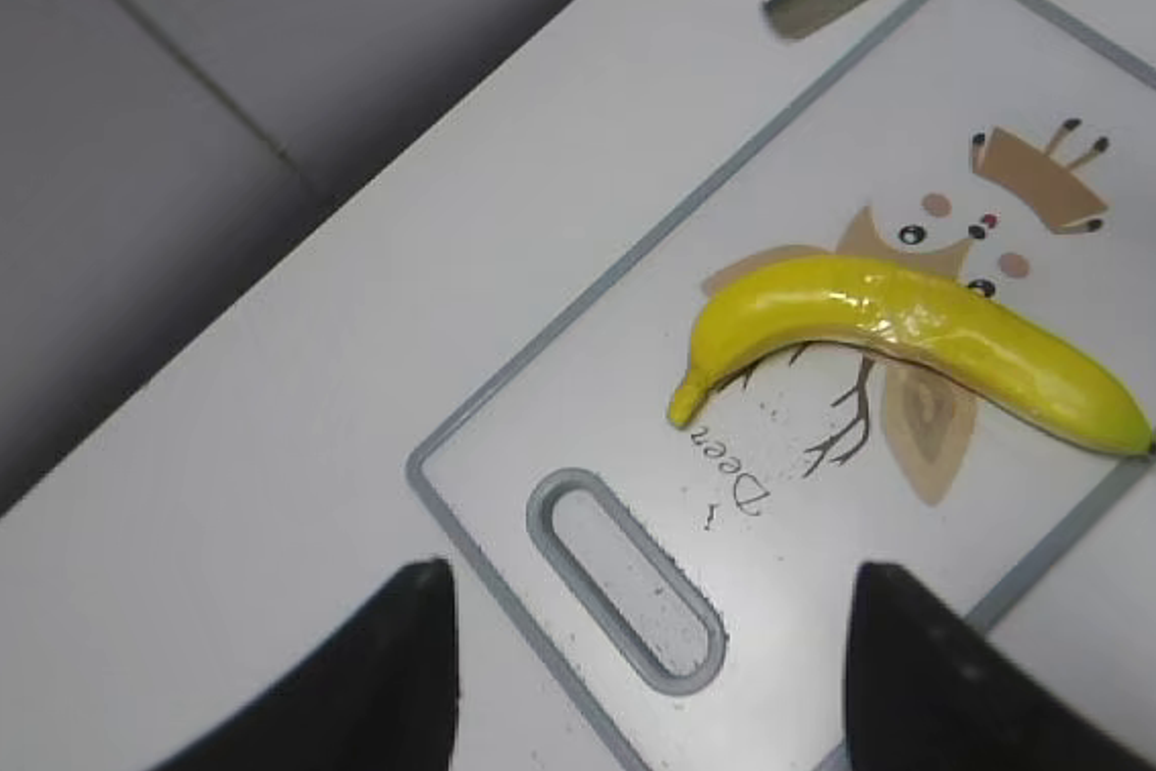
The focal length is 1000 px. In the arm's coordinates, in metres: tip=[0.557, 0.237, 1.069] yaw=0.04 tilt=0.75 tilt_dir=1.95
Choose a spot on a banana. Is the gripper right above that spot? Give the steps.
Banana: at (873, 304)
Spot straight below the gripper: (863, 708)
Gap right in the image ~ 0.018 m
Gap up in the image ~ 0.152 m
Image right, in the arm's axes = (cos(yaw), sin(yaw)) = (cos(0.04), sin(0.04)) = (0.999, 0.040)
Image up, in the arm's axes = (-sin(yaw), cos(yaw)) = (-0.040, 0.999)
Move = gap right * image right + gap up * image up = 0.018 * (0.999, 0.040) + 0.152 * (-0.040, 0.999) = (0.012, 0.153) m
New position = tip + move = (0.557, 0.237) + (0.012, 0.153) = (0.569, 0.390) m
Distance to move = sqrt(0.012**2 + 0.153**2) = 0.153 m
Lined up (within 0.02 m)? 0.153 >= 0.02, so no
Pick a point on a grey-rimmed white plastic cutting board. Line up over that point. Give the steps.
Grey-rimmed white plastic cutting board: at (692, 625)
Spot straight below the gripper: (863, 708)
Gap right in the image ~ -0.068 m
Gap up in the image ~ 0.032 m
Image right, in the arm's axes = (cos(yaw), sin(yaw)) = (cos(0.04), sin(0.04)) = (0.999, 0.040)
Image up, in the arm's axes = (-sin(yaw), cos(yaw)) = (-0.040, 0.999)
Move = gap right * image right + gap up * image up = -0.068 * (0.999, 0.040) + 0.032 * (-0.040, 0.999) = (-0.069, 0.029) m
New position = tip + move = (0.557, 0.237) + (-0.069, 0.029) = (0.488, 0.266) m
Distance to move = sqrt((-0.069)**2 + 0.029**2) = 0.075 m
Already lined up (within 0.02 m)? 0.075 >= 0.02, so no
